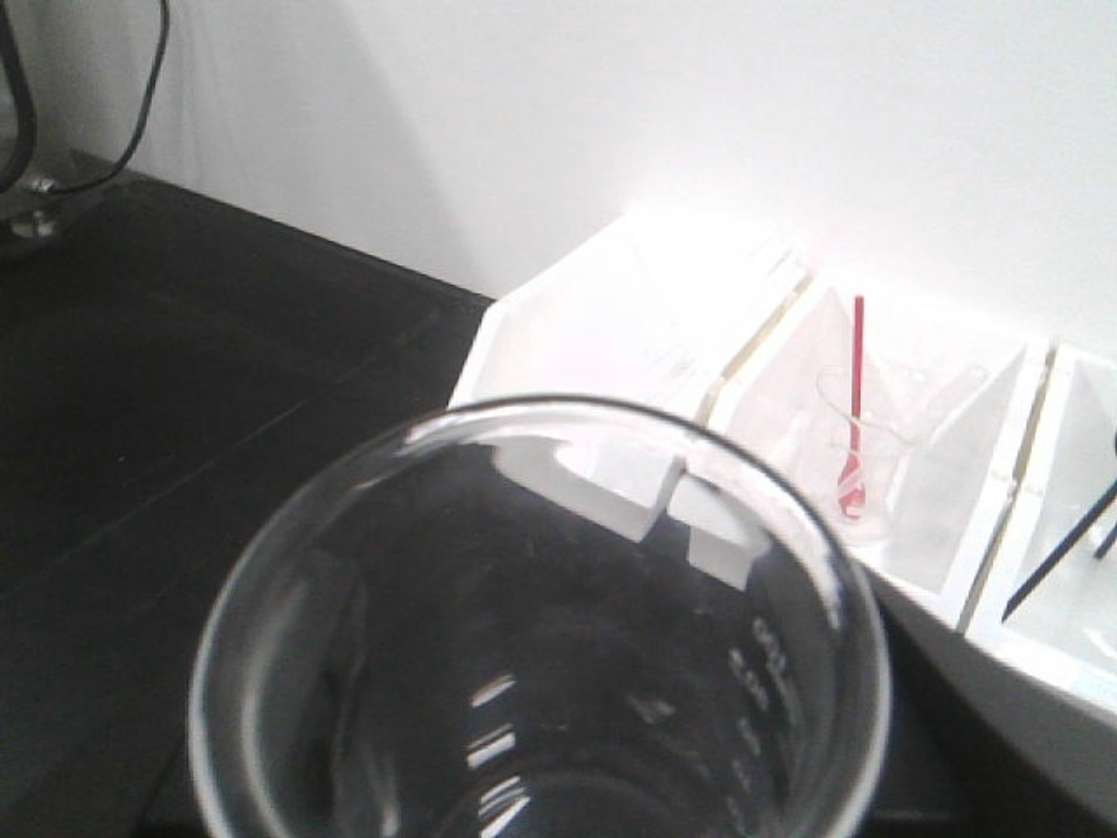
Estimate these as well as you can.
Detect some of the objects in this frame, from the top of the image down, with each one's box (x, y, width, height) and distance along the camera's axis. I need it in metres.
- white plastic bin: [450, 208, 356, 331]; 0.696 m
- white plastic bin: [710, 279, 337, 348]; 0.571 m
- red utensil: [838, 295, 28, 225]; 0.592 m
- white plastic bin: [967, 346, 150, 377]; 0.475 m

